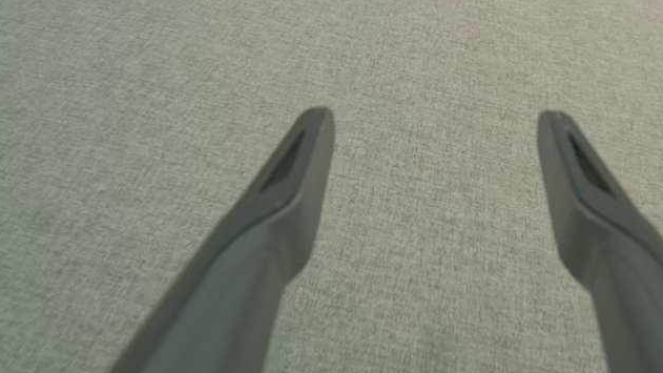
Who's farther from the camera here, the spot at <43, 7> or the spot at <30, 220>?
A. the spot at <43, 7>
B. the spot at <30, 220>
A.
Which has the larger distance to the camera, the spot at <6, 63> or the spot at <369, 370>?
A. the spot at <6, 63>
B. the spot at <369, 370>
A.
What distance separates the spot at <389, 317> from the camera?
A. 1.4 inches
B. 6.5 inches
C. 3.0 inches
B.
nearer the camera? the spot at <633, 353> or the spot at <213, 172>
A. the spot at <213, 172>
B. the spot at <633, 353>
B.
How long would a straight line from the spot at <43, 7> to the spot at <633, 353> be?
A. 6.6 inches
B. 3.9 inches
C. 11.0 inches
C.
